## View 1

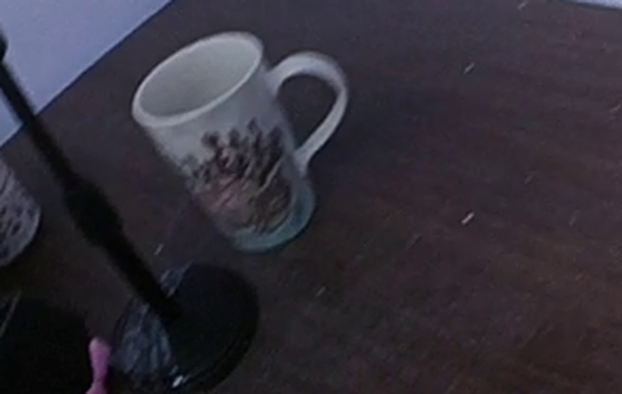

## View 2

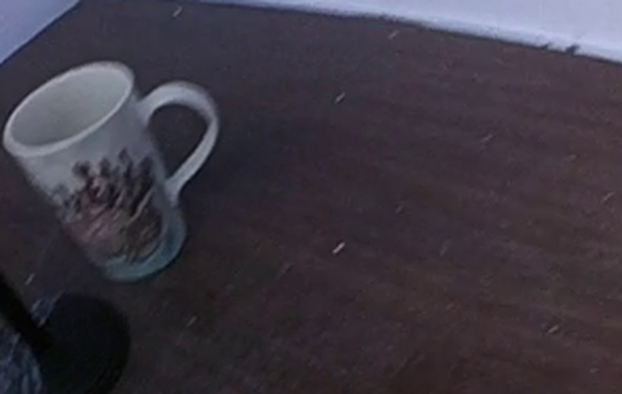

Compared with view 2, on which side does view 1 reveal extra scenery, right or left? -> Left
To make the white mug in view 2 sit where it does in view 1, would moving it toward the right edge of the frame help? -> Yes
